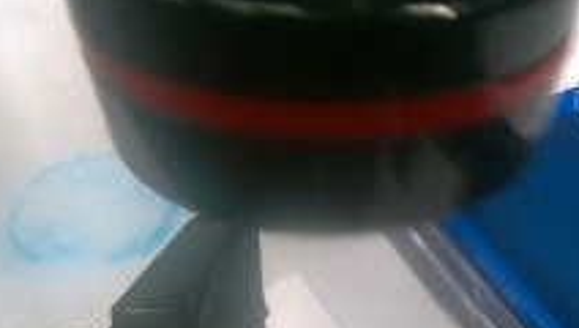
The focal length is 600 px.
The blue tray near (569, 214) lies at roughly 164 millimetres from the camera.
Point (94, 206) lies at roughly 191 millimetres from the camera.
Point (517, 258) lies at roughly 153 millimetres from the camera.
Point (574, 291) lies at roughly 145 millimetres from the camera.
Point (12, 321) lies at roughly 164 millimetres from the camera.
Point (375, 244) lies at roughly 177 millimetres from the camera.
